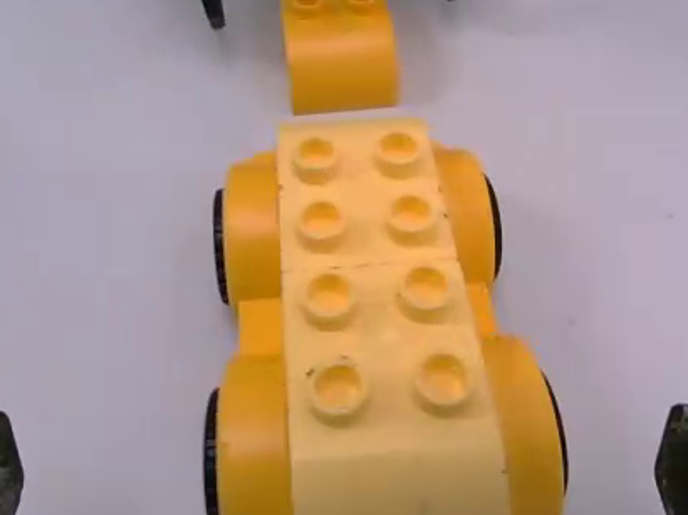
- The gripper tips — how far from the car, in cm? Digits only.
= 1.5
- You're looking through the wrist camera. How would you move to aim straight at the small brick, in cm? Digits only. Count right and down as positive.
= -0.1, -3.3
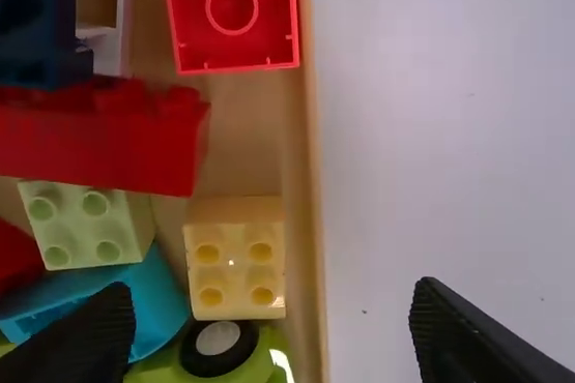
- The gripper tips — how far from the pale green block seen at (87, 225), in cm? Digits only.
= 6.6
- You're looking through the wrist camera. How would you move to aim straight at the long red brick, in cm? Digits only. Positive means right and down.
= -5.2, -3.2
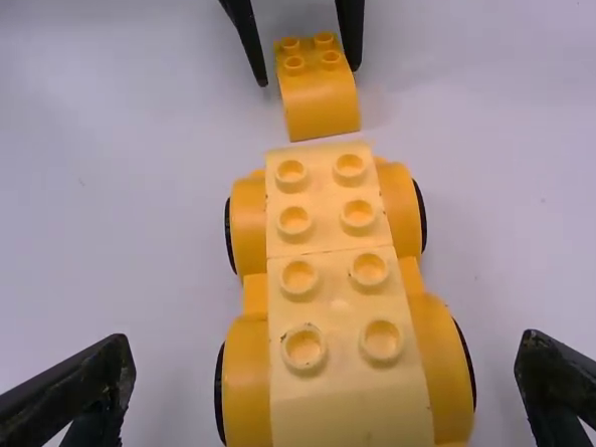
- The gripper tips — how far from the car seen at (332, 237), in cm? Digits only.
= 2.8
